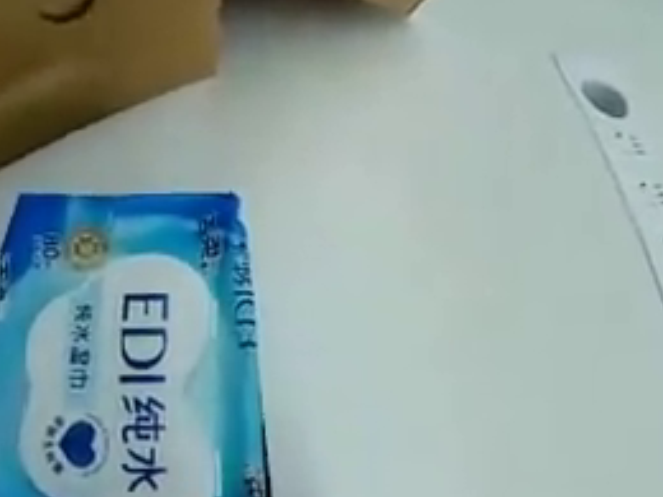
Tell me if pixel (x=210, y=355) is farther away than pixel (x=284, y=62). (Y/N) N
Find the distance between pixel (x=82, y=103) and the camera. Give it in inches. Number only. 10.5
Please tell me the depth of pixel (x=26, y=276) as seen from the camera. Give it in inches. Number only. 7.8
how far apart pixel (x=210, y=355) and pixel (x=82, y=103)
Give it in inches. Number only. 6.7
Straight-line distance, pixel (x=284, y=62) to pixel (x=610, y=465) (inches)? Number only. 11.6
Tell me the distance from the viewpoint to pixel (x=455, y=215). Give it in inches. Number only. 11.1
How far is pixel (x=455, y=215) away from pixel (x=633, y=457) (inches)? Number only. 6.3
